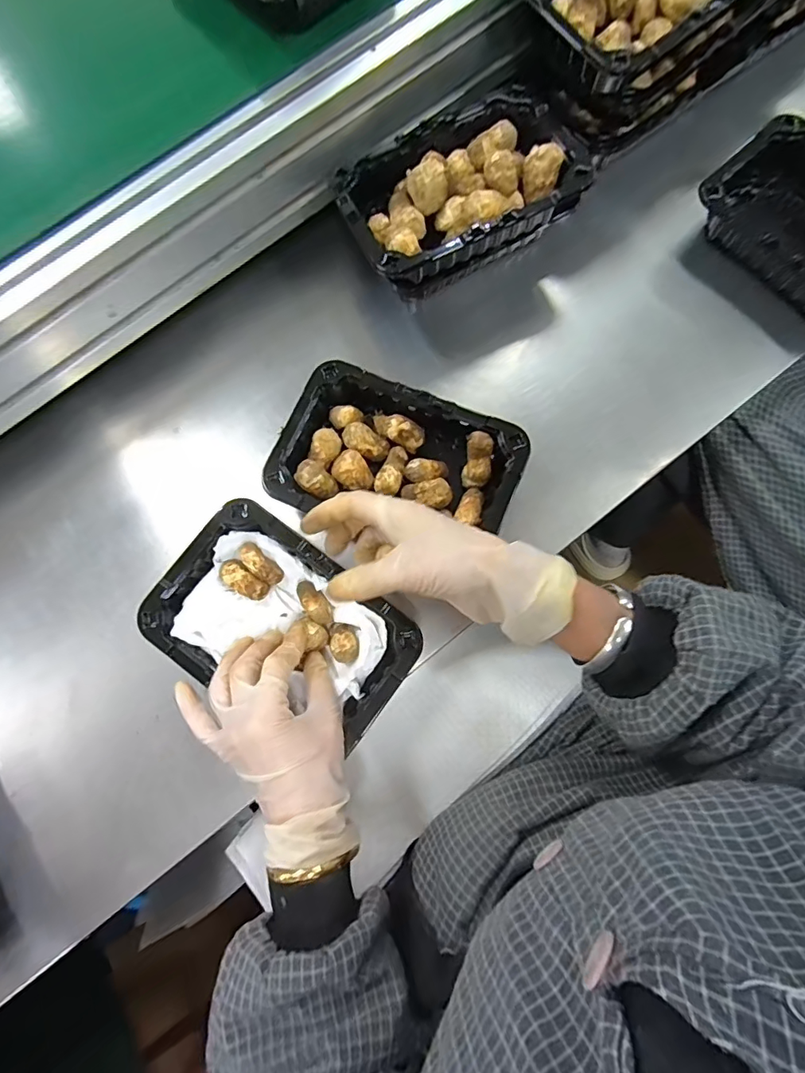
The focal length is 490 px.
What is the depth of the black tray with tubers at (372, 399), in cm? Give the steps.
Opposite edges: (287, 424), (508, 506)
Actual size ~ 19.3 cm
Size in the image = sqrt((508 - 287)**2 + (506 - 424)**2) = 236 px
Depth = focal length * actual size / size in the image = 490 * 19.3 / 236 = 40.1 cm
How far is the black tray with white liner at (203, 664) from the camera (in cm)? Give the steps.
Opposite edges: (179, 556), (383, 708)
Actual size ~ 19.2 cm
Size in the image = sqrt((383 - 179)**2 + (708 - 556)**2) = 254 px
Depth = focal length * actual size / size in the image = 490 * 19.2 / 254 = 37.0 cm
